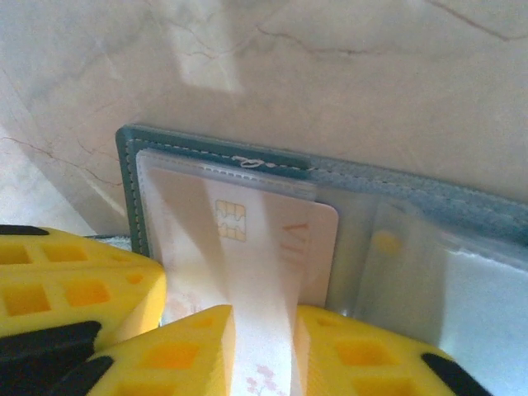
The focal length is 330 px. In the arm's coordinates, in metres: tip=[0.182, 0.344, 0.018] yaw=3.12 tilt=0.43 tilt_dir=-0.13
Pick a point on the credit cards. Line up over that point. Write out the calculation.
Credit cards: pixel (272, 239)
Going straight down, the gripper lands at: (265, 320)
Gap right in the picture ~ 0.002 m
Gap up in the picture ~ 0.027 m
Picture right, in the arm's axes = (cos(yaw), sin(yaw)) = (cos(3.12), sin(3.12)) = (-1.000, 0.022)
Picture up, in the arm's axes = (-sin(yaw), cos(yaw)) = (-0.022, -1.000)
Move = gap right * picture right + gap up * picture up = 0.002 * (-1.000, 0.022) + 0.027 * (-0.022, -1.000) = (-0.003, -0.027) m
Target = tip + move = (0.182, 0.344) + (-0.003, -0.027) = (0.179, 0.317) m
Distance to move = sqrt((-0.003)**2 + (-0.027)**2) = 0.027 m
Lined up to begin with (within 0.02 m)? 0.027 >= 0.02, so no
